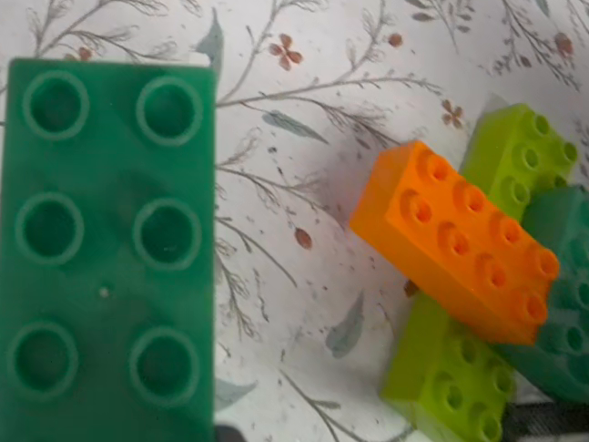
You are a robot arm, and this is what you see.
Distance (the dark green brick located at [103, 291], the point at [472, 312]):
17.6 cm
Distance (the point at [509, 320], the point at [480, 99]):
10.5 cm
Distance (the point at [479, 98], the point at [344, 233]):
9.8 cm
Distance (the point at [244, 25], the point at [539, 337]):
14.1 cm
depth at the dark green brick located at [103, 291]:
8.1 cm
